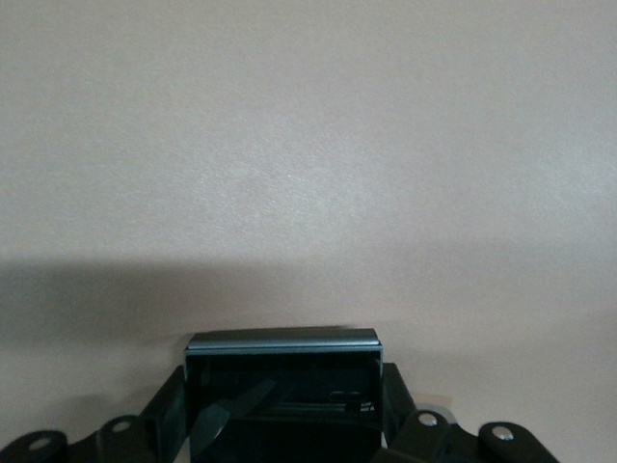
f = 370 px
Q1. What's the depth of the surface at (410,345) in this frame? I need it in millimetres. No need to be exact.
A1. 175 millimeters

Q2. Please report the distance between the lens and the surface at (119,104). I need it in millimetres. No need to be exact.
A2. 146 millimeters

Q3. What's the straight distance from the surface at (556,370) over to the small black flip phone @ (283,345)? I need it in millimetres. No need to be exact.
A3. 154 millimeters

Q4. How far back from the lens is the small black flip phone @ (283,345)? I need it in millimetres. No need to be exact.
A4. 137 millimeters

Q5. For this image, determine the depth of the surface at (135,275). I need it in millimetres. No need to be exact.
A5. 147 millimeters

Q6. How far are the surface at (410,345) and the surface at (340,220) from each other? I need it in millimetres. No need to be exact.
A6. 68 millimeters

